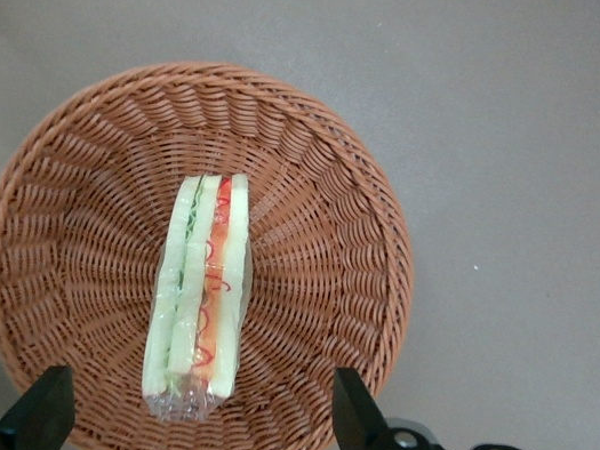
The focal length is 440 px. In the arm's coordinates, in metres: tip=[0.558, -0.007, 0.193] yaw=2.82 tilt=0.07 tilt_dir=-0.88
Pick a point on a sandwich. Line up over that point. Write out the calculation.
Sandwich: at (200, 295)
Going straight down, the gripper lands at: (226, 306)
Offset right in the image ≈ -0.015 m
Offset up in the image ≈ 0.006 m
Image right, in the arm's axes = (cos(yaw), sin(yaw)) = (cos(2.82), sin(2.82)) = (-0.949, 0.316)
Image up, in the arm's axes = (-sin(yaw), cos(yaw)) = (-0.316, -0.949)
Move = offset right × image right + offset up × image up = -0.015 × (-0.949, 0.316) + 0.006 × (-0.316, -0.949) = (0.012, -0.010) m
New position = tip + move = (0.558, -0.007) + (0.012, -0.010) = (0.570, -0.017) m
Distance to move = √(0.012² + (-0.010)²) = 0.016 m
Lined up before moving (within 0.02 m)? 0.016 < 0.02, so yes
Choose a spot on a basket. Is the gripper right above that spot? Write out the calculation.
Basket: at (42, 192)
Going straight down, the gripper lands at: (226, 306)
Offset right in the image ≈ -0.134 m
Offset up in the image ≈ 0.063 m
Image right, in the arm's axes = (cos(yaw), sin(yaw)) = (cos(2.82), sin(2.82)) = (-0.949, 0.316)
Image up, in the arm's axes = (-sin(yaw), cos(yaw)) = (-0.316, -0.949)
Move = offset right × image right + offset up × image up = -0.134 × (-0.949, 0.316) + 0.063 × (-0.316, -0.949) = (0.107, -0.102) m
New position = tip + move = (0.558, -0.007) + (0.107, -0.102) = (0.665, -0.109) m
Distance to move = √(0.107² + (-0.102)²) = 0.148 m
Lined up (within 0.02 m)? 0.148 ≥ 0.02, so no
